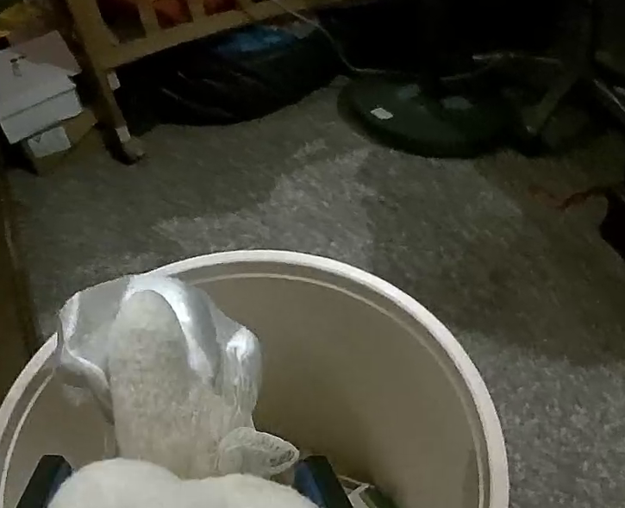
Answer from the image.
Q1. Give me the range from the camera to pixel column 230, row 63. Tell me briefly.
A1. Measured from the camera, pixel column 230, row 63 is 97.2 cm away.

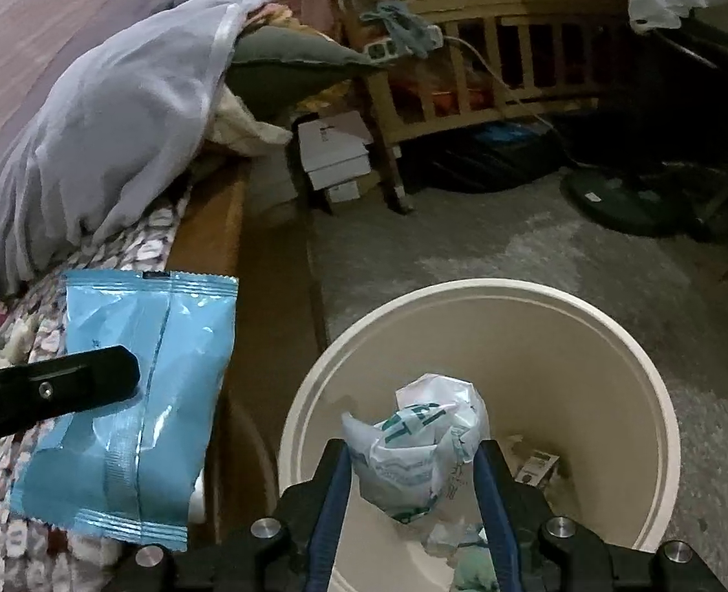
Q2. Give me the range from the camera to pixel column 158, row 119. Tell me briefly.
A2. Measured from the camera, pixel column 158, row 119 is 32.2 cm away.

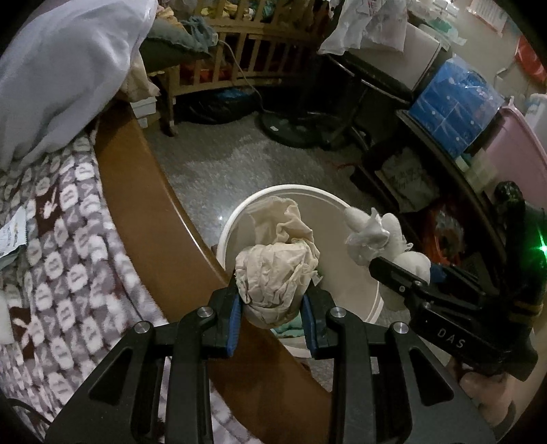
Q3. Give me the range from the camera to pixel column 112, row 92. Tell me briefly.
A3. Measured from the camera, pixel column 112, row 92 is 16.3 cm away.

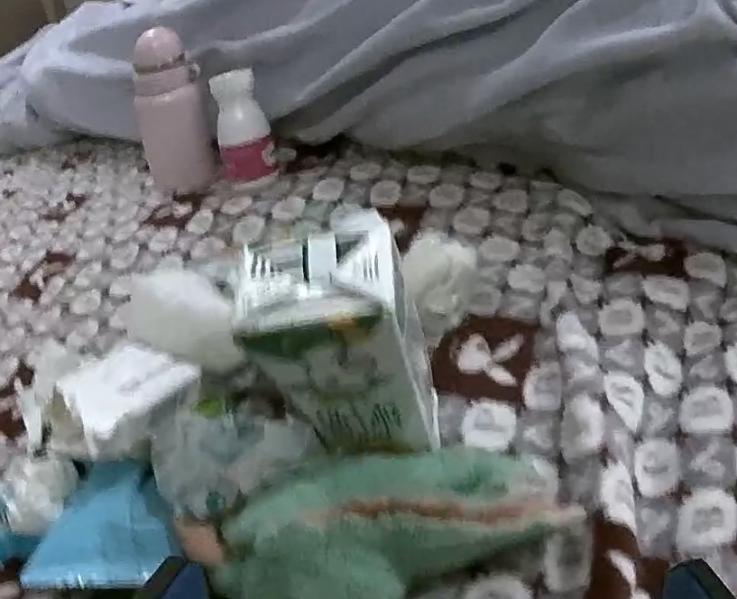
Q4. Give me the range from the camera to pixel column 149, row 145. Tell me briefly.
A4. Measured from the camera, pixel column 149, row 145 is 51.4 cm away.

